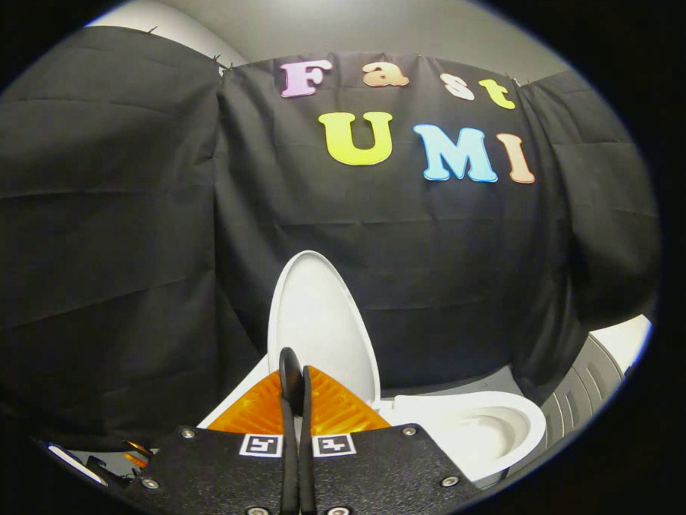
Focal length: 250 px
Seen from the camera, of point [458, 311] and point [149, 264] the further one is point [458, 311].
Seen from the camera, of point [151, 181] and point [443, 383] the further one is point [443, 383].
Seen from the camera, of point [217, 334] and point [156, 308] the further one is point [217, 334].
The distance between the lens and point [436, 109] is thirty-six inches.
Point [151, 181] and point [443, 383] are sixty-seven inches apart.
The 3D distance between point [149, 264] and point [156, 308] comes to seven inches.
